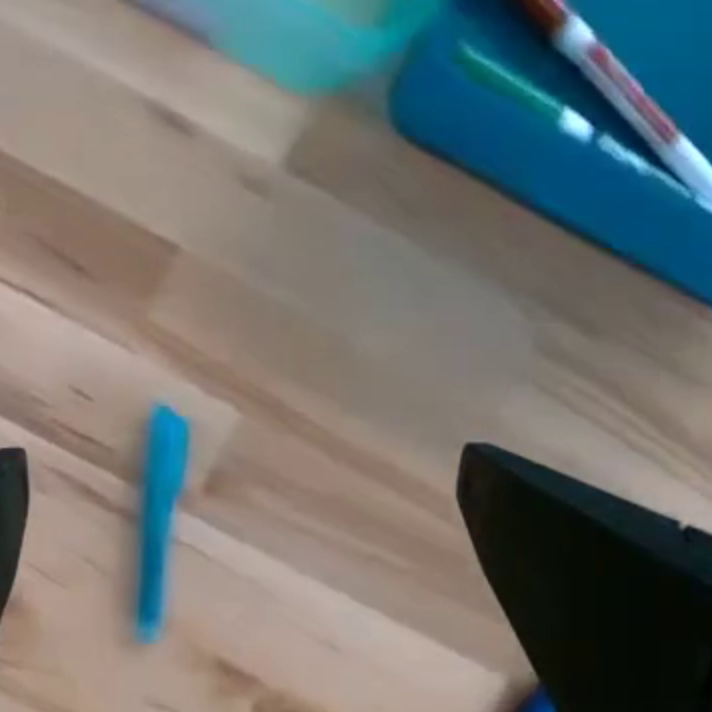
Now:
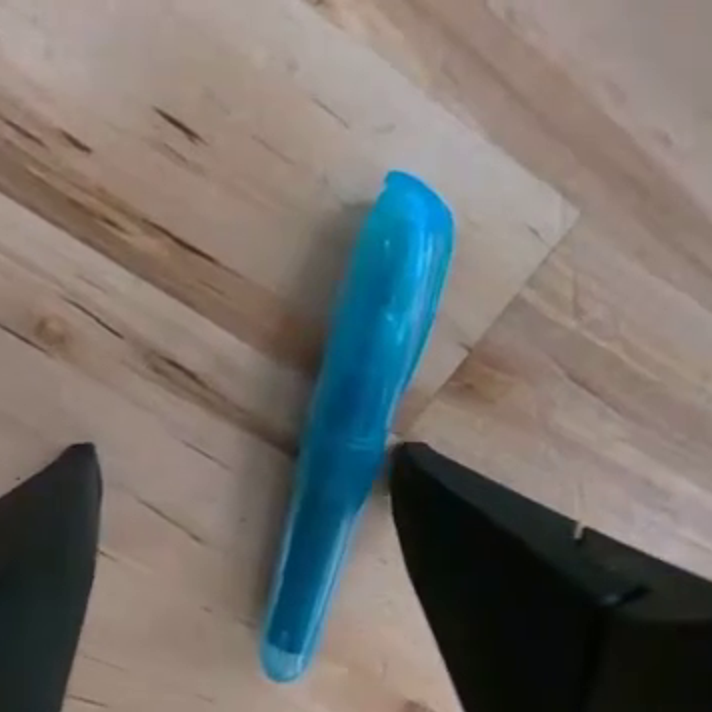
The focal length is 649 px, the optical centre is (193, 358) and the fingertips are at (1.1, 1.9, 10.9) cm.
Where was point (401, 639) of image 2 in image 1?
[212, 619]
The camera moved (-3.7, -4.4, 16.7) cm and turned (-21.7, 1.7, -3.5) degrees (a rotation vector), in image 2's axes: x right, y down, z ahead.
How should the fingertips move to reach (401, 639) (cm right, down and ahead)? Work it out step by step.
In image 1: (212, 619)
Lens distortion: small
Without the rotation = (212, 619) rotated by (21.7, -1.7, 3.5) degrees = (184, 361)
Disparity in y = 361 - 639 = -278 px
Pixels from centre = 361 - 358 = 3 px
Depth = (focal length * move down - pixels from centre * move ahead) / disparity = (649 * (-4.4) - 3 * 16.7) / (-278) = (-2855.6 - 50.1) / (-278) = -2905.7 / (-278) = 10.5 cm
Right of the camera = (x - centre x) * depth / focal length = (401 - 193) * 10.5 / 649 = 3.4 cm
Down from the camera = (y - centre y) * depth / focal length = (639 - 358) * 10.5 / 649 = 4.5 cm
From the fingertips = (right, down, depth) - fingertips = (3.4, 4.5, 10.5) - (1.1, 1.9, 10.9) = (2.3, 2.6, -0.4) cm
Between the fingers? no
